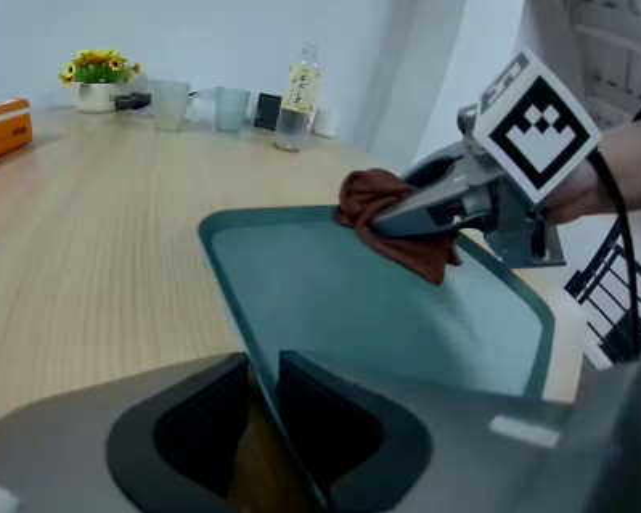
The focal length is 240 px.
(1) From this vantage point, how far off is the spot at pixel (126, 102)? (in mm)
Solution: 423 millimetres.
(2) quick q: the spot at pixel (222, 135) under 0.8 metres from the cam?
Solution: Yes.
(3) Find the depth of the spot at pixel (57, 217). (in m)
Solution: 0.119 metres.
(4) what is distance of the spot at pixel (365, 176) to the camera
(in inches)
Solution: 9.3 inches.
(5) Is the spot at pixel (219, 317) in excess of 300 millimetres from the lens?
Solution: No.
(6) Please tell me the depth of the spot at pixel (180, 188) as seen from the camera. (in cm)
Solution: 21.8 centimetres.
